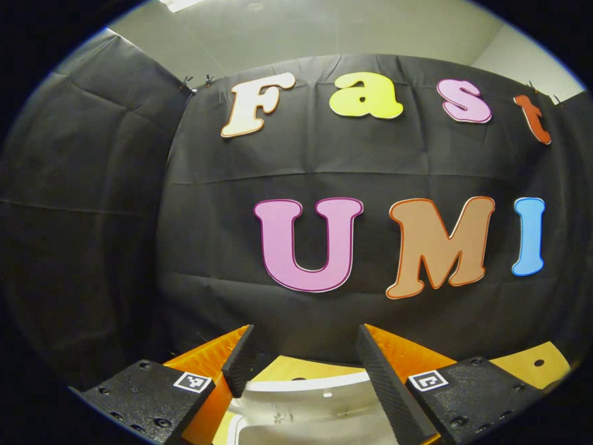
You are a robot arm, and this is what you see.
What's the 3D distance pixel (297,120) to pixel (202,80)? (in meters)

0.652 meters.

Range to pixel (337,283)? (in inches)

21.1 inches.

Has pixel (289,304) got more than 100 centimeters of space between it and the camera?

Nope.

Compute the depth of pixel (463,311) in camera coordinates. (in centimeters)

42.8 centimeters.

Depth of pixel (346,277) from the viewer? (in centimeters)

52.9 centimeters.

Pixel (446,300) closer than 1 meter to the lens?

Yep.

